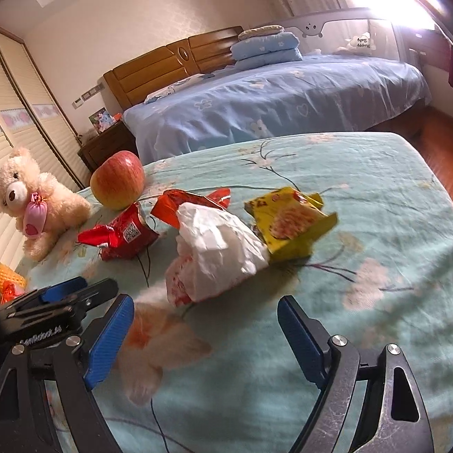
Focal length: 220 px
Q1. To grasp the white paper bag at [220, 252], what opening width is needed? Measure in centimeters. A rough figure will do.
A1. around 5 centimeters

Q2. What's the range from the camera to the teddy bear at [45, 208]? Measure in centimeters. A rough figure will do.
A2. around 31 centimeters

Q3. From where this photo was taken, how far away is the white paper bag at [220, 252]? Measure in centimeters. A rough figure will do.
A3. around 11 centimeters

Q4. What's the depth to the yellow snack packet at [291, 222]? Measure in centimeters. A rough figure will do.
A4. around 12 centimeters

